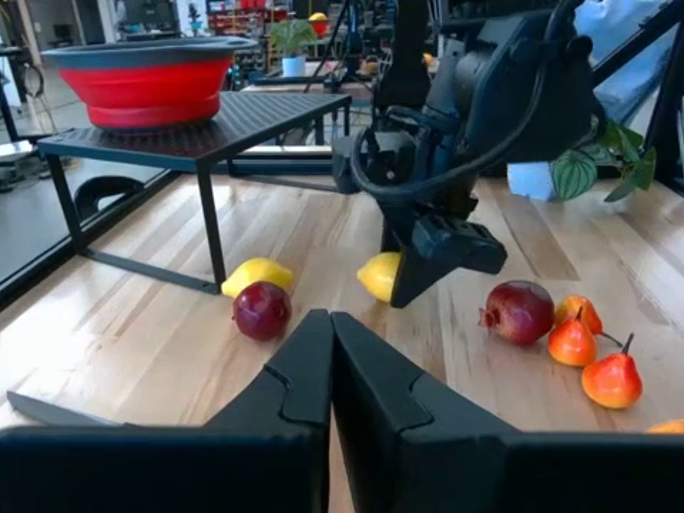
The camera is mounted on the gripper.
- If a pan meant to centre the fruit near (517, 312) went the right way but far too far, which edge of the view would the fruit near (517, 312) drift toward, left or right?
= left
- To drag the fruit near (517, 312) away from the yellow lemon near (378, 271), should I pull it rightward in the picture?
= yes
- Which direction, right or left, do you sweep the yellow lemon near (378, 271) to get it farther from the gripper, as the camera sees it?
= right
